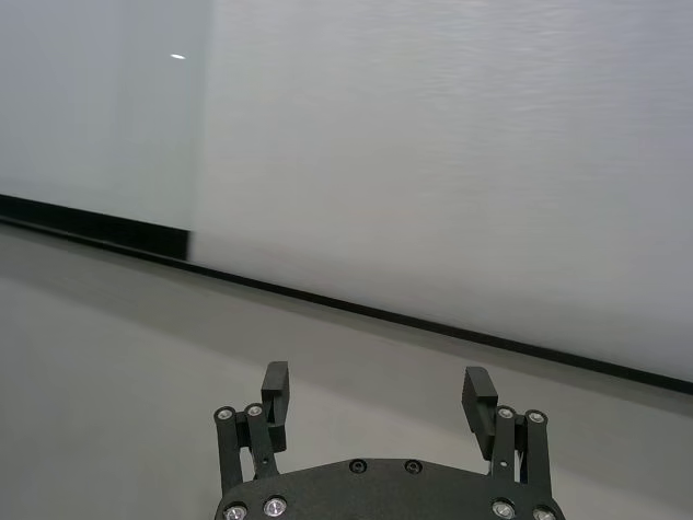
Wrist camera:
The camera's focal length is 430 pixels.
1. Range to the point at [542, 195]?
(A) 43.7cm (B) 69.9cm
A
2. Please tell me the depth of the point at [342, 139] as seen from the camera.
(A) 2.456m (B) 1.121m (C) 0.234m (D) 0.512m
D
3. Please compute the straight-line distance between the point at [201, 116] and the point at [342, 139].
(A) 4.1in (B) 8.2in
B
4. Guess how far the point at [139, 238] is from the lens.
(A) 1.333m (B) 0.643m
B
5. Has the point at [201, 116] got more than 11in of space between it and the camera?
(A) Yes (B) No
A
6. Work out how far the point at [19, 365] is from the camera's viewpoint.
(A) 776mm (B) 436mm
A
